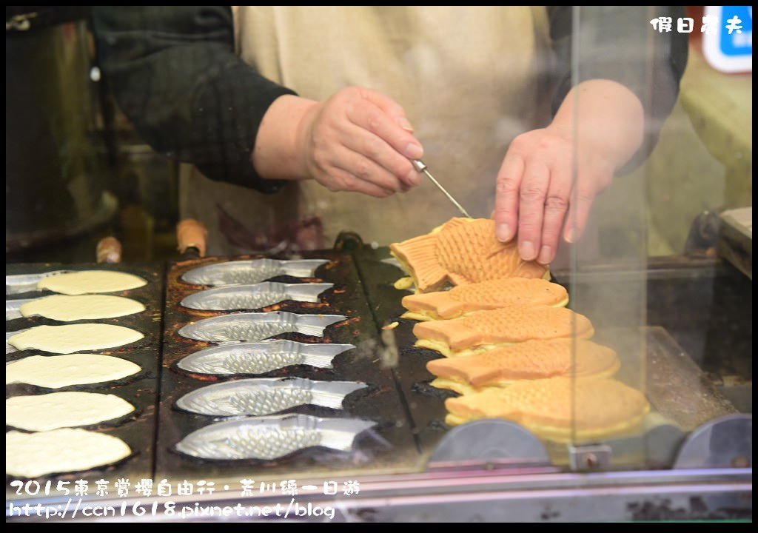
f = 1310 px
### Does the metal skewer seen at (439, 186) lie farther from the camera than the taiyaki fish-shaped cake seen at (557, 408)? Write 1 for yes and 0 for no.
1

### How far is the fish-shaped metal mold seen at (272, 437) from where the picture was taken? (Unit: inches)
Close to 36.4 in.

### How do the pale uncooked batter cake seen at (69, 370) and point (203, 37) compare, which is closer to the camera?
The nearer one is the pale uncooked batter cake seen at (69, 370).

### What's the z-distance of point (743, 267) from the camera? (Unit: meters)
About 0.891 m from the camera.

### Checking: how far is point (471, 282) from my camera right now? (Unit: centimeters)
About 117.4 cm.

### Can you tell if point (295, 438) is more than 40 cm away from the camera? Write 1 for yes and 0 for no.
1

